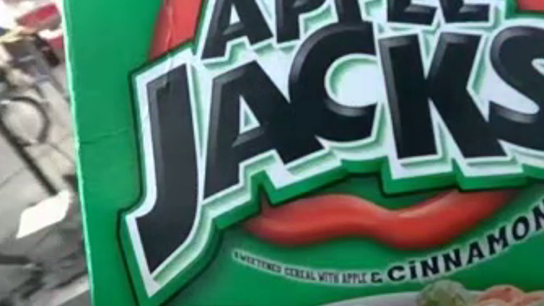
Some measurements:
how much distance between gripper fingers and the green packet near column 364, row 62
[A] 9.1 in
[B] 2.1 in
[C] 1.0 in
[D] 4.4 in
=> [B] 2.1 in
